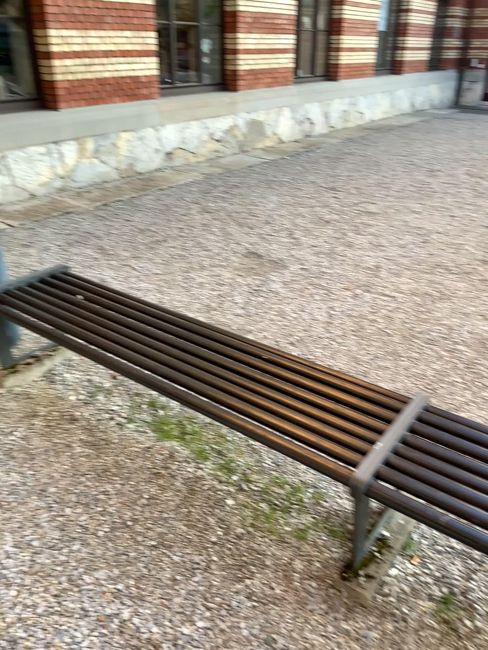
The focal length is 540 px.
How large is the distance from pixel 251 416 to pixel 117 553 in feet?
2.23

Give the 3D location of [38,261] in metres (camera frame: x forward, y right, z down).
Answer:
(4.37, -1.67, -0.46)

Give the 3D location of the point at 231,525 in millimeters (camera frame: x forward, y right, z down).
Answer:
(1988, -43, 769)

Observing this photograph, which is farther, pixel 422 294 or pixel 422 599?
pixel 422 294

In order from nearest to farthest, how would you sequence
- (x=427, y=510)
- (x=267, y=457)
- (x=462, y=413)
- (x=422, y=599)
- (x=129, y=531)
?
(x=427, y=510)
(x=422, y=599)
(x=129, y=531)
(x=267, y=457)
(x=462, y=413)

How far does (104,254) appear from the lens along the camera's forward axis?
14.9 feet

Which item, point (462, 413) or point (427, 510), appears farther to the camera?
point (462, 413)

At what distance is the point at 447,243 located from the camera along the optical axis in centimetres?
483

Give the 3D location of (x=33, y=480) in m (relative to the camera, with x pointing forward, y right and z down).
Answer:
(2.18, -0.85, 0.66)

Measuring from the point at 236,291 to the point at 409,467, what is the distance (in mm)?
2458

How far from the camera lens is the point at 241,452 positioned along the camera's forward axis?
235 cm

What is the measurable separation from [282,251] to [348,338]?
4.98 ft

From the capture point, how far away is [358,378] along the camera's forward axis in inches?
105

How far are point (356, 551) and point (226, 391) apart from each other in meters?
0.69

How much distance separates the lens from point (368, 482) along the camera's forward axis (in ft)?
5.04

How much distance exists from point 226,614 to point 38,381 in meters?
1.64

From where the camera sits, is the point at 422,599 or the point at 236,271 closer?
the point at 422,599

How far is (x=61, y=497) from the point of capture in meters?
2.10

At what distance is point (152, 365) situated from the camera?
2041mm

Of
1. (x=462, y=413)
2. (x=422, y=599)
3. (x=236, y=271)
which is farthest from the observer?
(x=236, y=271)

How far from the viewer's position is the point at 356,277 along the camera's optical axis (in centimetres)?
416

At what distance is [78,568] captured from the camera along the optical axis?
1802 millimetres

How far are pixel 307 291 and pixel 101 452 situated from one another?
2051mm
